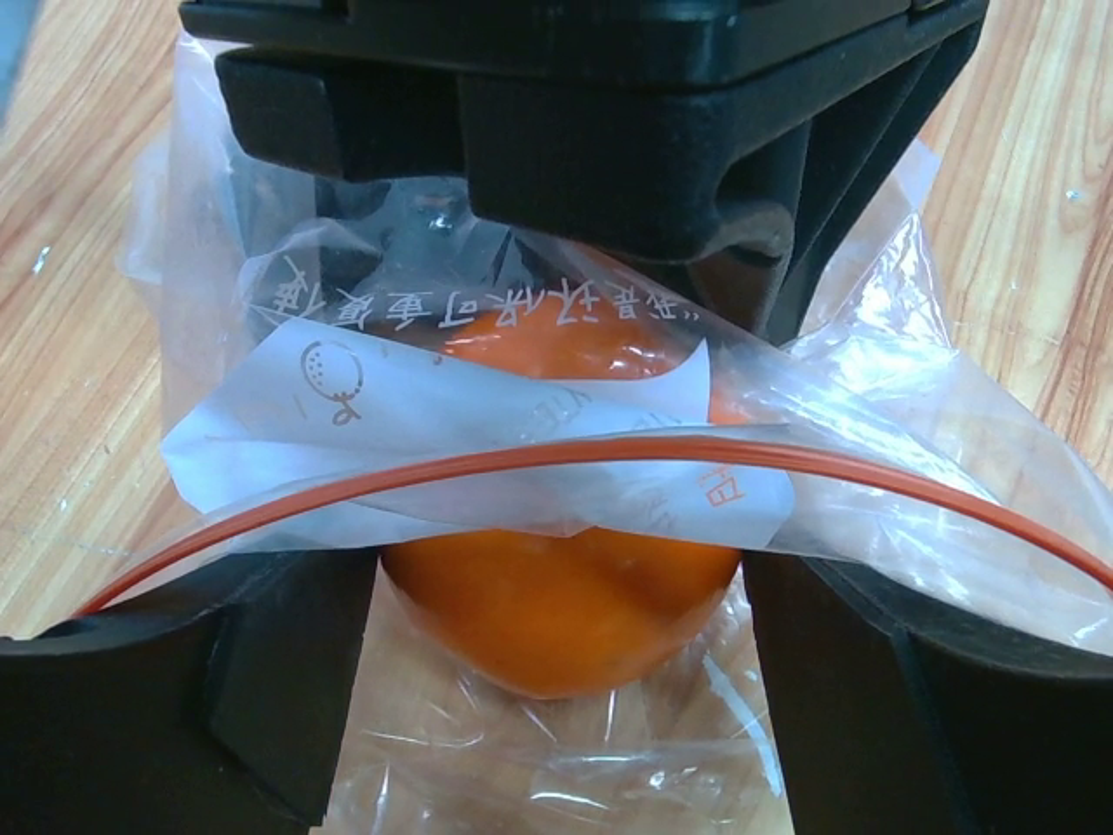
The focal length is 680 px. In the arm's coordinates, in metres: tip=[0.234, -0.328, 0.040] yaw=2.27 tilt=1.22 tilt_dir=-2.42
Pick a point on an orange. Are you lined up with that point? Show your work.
Orange: pixel (574, 616)
Going straight down, the gripper lands at: (563, 508)
Gap right in the image ≈ 0.005 m
Gap up in the image ≈ -0.025 m
Image right, in the arm's axes = (cos(yaw), sin(yaw)) = (cos(2.27), sin(2.27)) = (-0.644, 0.765)
Image up, in the arm's axes = (-sin(yaw), cos(yaw)) = (-0.765, -0.644)
Move = gap right × image right + gap up × image up = 0.005 × (-0.644, 0.765) + (-0.025) × (-0.765, -0.644) = (0.016, 0.020) m
New position = tip + move = (0.234, -0.328) + (0.016, 0.020) = (0.250, -0.308) m
Distance to move = √(0.016² + 0.020²) = 0.026 m
Lined up (within 0.02 m)? 0.026 ≥ 0.02, so no
